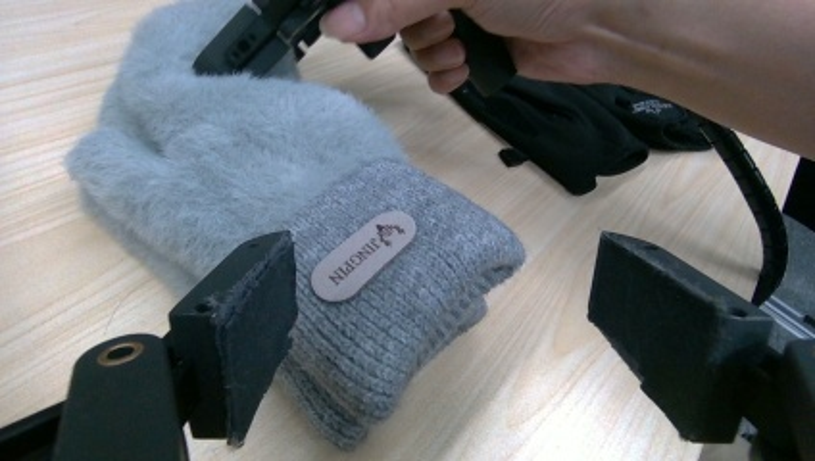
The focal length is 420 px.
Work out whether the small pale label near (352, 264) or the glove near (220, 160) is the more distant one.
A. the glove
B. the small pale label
A
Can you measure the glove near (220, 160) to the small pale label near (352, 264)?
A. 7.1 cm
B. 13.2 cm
A
